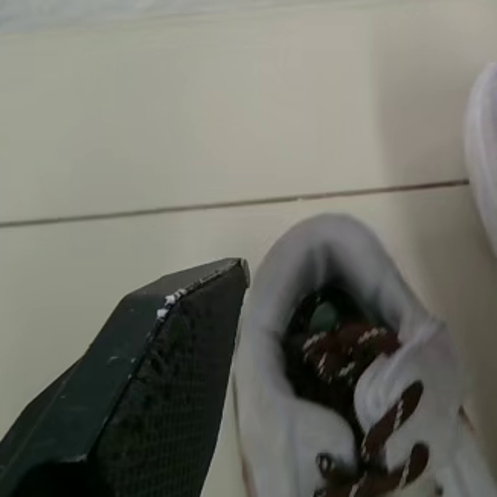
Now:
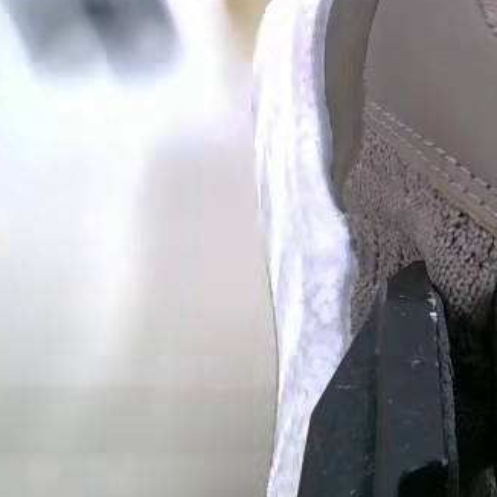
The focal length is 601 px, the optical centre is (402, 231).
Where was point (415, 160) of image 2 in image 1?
moved
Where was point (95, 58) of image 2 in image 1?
out of view
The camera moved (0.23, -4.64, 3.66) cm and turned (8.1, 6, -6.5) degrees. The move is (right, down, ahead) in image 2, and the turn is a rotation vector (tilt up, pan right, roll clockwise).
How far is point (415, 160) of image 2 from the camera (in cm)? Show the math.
In image 1: it moved, so can't triangulate
Depth ≈ 9.4 cm
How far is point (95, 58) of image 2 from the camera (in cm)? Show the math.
In image 1: out of view, so can't triangulate
Depth ≈ 31.6 cm
